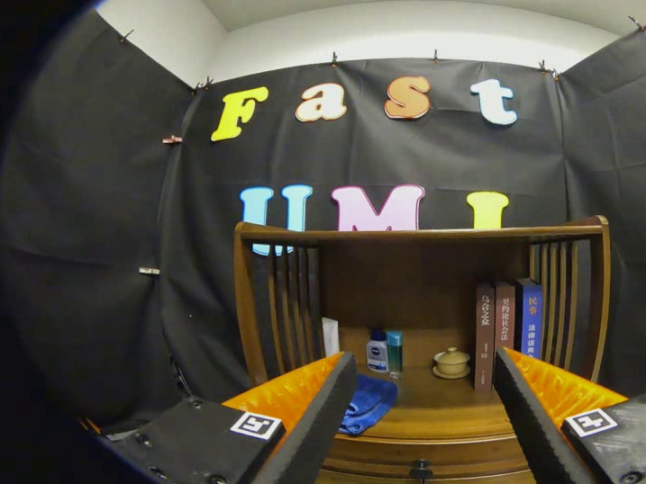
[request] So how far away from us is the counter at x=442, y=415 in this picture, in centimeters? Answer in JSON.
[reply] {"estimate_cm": 41.6}
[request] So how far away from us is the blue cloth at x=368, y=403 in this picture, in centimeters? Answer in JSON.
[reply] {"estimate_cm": 43.7}
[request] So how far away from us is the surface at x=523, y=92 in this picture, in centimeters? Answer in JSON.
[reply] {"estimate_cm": 104.3}
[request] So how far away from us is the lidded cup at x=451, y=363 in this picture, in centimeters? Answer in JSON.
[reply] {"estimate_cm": 54.9}
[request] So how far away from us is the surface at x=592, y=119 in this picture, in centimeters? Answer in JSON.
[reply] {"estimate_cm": 75.3}
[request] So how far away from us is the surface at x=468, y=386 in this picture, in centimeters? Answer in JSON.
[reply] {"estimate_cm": 50.7}
